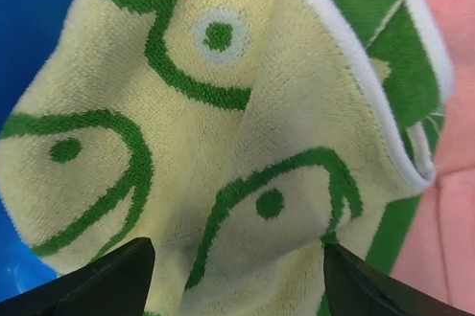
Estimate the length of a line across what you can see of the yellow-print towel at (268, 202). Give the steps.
True span ≈ 16.8 cm
Edges: (4, 202), (415, 202)
Span in the image = 415 - 4 = 411 px
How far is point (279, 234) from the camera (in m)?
0.148
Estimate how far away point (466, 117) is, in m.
0.167
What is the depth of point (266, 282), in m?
0.168
